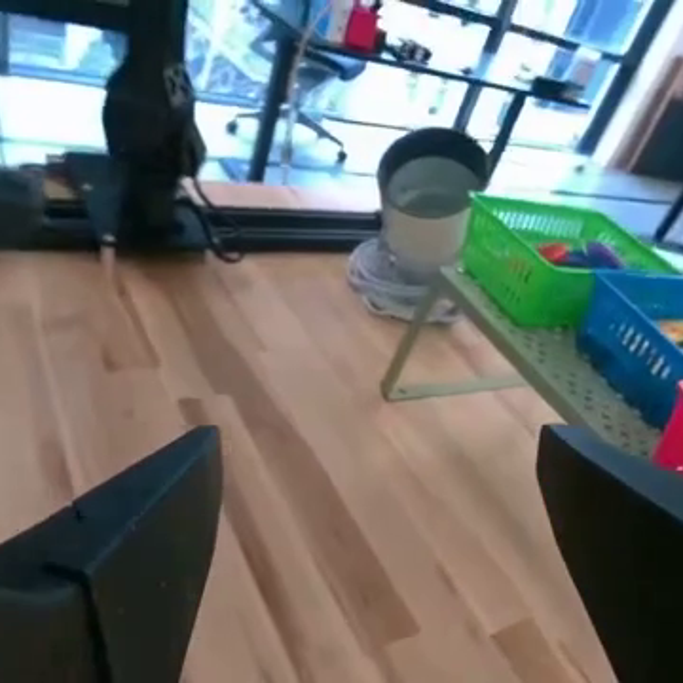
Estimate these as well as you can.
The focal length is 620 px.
gap between jaw tips and the blue basket seen at column 640, row 361?
Answer: 33.7 centimeters.
What distance is the green basket seen at column 539, row 291 from the robot's fingertips?
Answer: 34.4 centimeters.
